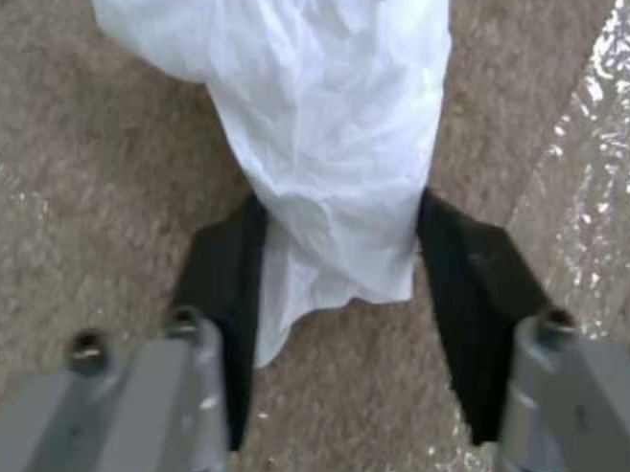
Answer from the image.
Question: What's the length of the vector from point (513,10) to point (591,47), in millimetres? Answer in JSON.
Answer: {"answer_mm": 27}

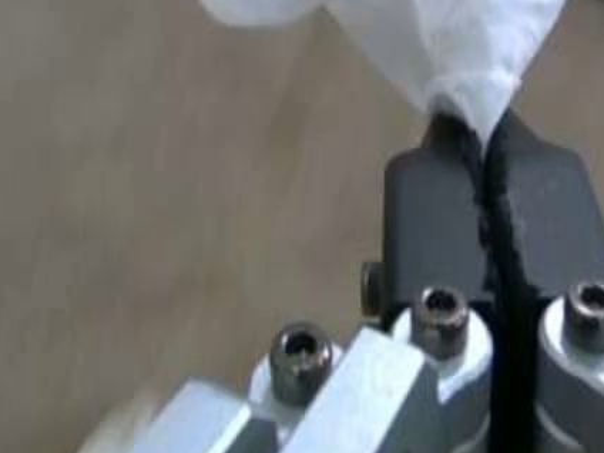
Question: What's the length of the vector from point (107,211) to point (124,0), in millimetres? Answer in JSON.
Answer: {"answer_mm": 380}

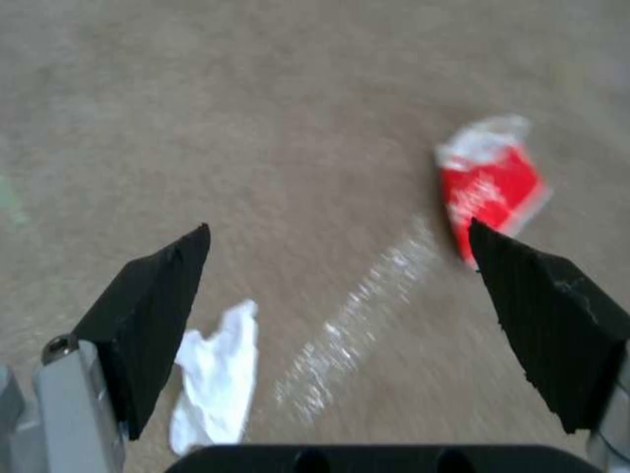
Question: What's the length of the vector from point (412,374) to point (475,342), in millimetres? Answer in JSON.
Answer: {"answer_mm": 81}

